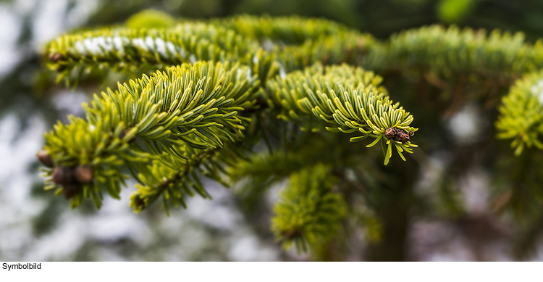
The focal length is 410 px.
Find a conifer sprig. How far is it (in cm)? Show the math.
Location: (146, 48)
Edge pixels: (46, 53), (255, 43)
Apparent size = √((255 - 46)² + (53 - 43)²) = 209 px
Physical size ≈ 15.3 cm
Depth = focal length × physical size / apparent size = 410 × 15.3 / 209 = 30.0 cm
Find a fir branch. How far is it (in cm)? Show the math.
Location: (152, 123)
Edge pixels: (46, 171), (256, 80)
Apparent size = √((256 - 46)² + (171 - 80)²) = 229 px
Physical size ≈ 11.4 cm
Depth = focal length × physical size / apparent size = 410 × 11.4 / 229 = 20.4 cm
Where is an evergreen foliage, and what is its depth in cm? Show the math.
Location: (308, 209)
Edge pixels: (296, 249), (325, 167)
Apparent size = √((325 - 296)² + (249 - 167)²) = 87 px
Physical size ≈ 6.7 cm
Depth = focal length × physical size / apparent size = 410 × 6.7 / 87 = 31.6 cm
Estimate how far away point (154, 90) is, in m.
0.208
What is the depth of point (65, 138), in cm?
17.9
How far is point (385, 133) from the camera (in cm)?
20.4
